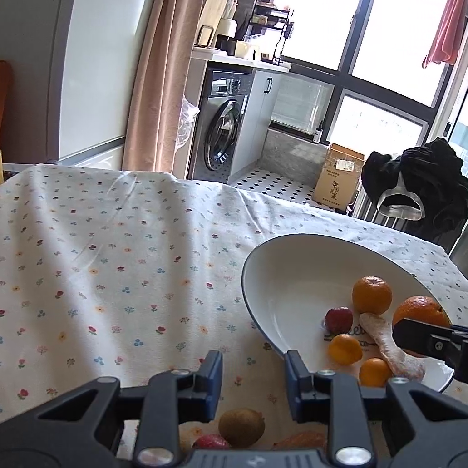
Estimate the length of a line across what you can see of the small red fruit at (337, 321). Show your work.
True size ≈ 2.6 cm
Endpoints: (324, 323), (353, 319)
Size in pixels = √((353 − 324)² + (323 − 319)²) = 29 px
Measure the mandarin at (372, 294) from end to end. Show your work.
True size ≈ 3.5 cm
Endpoints: (370, 313), (374, 276)
Size in pixels = √((374 − 370)² + (313 − 276)²) = 37 px
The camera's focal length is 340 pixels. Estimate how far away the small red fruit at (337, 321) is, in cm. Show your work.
Distance from the camera = focal length × true size ÷ size in pixels = 340 × 2.6 ÷ 29 = 30.5 cm
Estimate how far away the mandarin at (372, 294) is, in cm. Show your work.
Distance from the camera = focal length × true size ÷ size in pixels = 340 × 3.5 ÷ 37 = 32.2 cm
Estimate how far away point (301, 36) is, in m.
2.282
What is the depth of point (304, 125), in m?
2.690
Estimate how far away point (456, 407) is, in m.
0.073
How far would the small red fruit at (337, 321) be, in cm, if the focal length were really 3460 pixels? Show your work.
Distance from the camera = focal length × true size ÷ size in pixels = 3460 × 2.6 ÷ 29 = 310.2 cm
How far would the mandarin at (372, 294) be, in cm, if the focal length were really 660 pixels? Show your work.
Distance from the camera = focal length × true size ÷ size in pixels = 660 × 3.5 ÷ 37 = 62.4 cm
